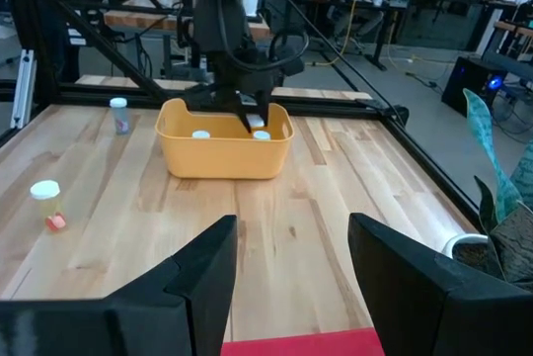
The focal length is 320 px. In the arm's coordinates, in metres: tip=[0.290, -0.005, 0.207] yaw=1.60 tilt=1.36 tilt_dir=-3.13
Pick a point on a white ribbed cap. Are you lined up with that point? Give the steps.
White ribbed cap: pixel (46, 189)
Where the gripper would land if lowered straight down: below the picture
Offset right in the picture ≈ -0.242 m
Offset up in the picture ≈ 0.205 m
Picture right, in the arm's axes = (cos(yaw), sin(yaw)) = (cos(1.60), sin(1.60)) = (-0.029, 1.000)
Picture up, in the arm's axes = (-sin(yaw), cos(yaw)) = (-1.000, -0.029)
Move = offset right × picture right + offset up × picture up = -0.242 × (-0.029, 1.000) + 0.205 × (-1.000, -0.029) = (-0.198, -0.248) m
Target = tip + move = (0.290, -0.005) + (-0.198, -0.248) = (0.092, -0.253) m
Distance to move = √((-0.198)² + (-0.248)²) = 0.317 m
Lined up (within 0.02 m)? 0.317 ≥ 0.02, so no
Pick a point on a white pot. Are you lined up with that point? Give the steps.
White pot: pixel (467, 237)
Where the gripper would land if lowered straight down: below the picture
Offset right in the picture ≈ 0.212 m
Offset up in the picture ≈ 0.168 m
Picture right, in the arm's axes = (cos(yaw), sin(yaw)) = (cos(1.60), sin(1.60)) = (-0.029, 1.000)
Picture up, in the arm's axes = (-sin(yaw), cos(yaw)) = (-1.000, -0.029)
Move = offset right × picture right + offset up × picture up = 0.212 × (-0.029, 1.000) + 0.168 × (-1.000, -0.029) = (-0.174, 0.207) m
Target = tip + move = (0.290, -0.005) + (-0.174, 0.207) = (0.116, 0.202) m
Distance to move = √((-0.174)² + 0.207²) = 0.270 m
Lined up (within 0.02 m)? 0.270 ≥ 0.02, so no
